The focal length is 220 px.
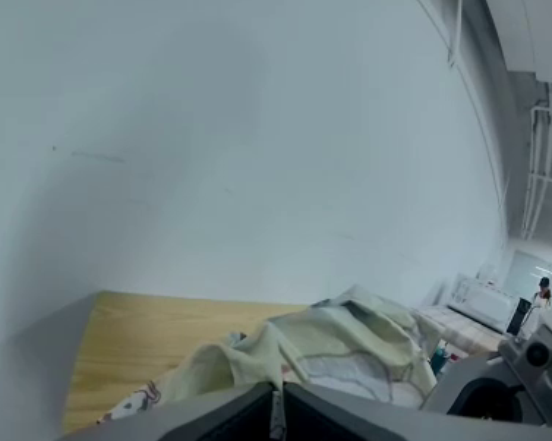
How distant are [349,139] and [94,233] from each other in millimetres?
644

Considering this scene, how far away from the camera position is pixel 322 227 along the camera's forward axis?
60.9 cm

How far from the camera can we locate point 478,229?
1.507 meters

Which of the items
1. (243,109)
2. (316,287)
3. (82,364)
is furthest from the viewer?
(316,287)

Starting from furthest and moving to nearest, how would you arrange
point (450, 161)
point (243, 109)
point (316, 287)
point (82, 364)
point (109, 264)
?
point (450, 161)
point (316, 287)
point (243, 109)
point (109, 264)
point (82, 364)

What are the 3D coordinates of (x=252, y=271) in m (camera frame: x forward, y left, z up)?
(0.519, 0.057, -0.122)

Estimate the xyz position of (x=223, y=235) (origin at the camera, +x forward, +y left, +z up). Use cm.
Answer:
(47.2, 11.4, -3.0)

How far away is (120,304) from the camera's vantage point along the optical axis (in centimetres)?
33.5

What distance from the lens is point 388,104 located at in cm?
68.2

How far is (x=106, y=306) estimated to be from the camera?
1.016 feet

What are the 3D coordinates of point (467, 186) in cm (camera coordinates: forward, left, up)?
(120.7, -124.1, 28.2)

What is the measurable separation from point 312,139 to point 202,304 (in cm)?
46.6

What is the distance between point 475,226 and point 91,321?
222.1cm

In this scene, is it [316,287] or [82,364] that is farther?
[316,287]

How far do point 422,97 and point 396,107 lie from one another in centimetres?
23.1

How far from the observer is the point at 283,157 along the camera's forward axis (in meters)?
0.519

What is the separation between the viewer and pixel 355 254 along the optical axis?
2.286 feet

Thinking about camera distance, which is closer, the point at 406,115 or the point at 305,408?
the point at 305,408

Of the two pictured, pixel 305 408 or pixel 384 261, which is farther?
pixel 384 261

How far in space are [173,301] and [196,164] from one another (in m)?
0.279

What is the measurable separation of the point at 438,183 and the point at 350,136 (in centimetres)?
66.0

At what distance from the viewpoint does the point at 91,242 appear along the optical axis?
0.338 meters

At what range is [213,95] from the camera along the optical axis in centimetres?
42.0
